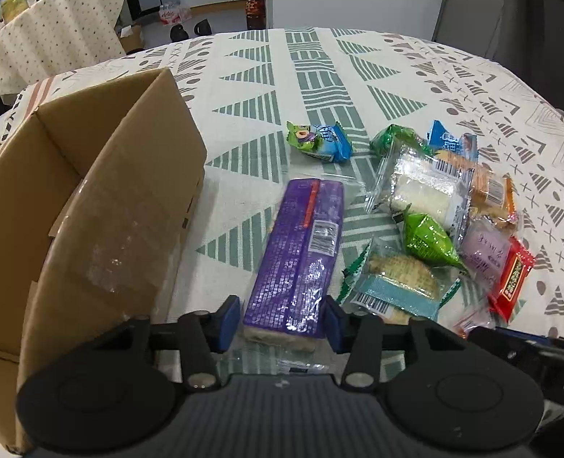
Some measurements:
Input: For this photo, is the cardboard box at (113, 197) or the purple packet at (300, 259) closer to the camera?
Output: the cardboard box
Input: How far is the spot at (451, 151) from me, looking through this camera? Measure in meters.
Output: 0.201 m
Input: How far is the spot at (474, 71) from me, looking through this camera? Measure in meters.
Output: 0.324 m
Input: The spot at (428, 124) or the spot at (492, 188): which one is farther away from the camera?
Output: the spot at (428, 124)
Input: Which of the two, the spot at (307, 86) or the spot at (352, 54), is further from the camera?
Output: the spot at (352, 54)
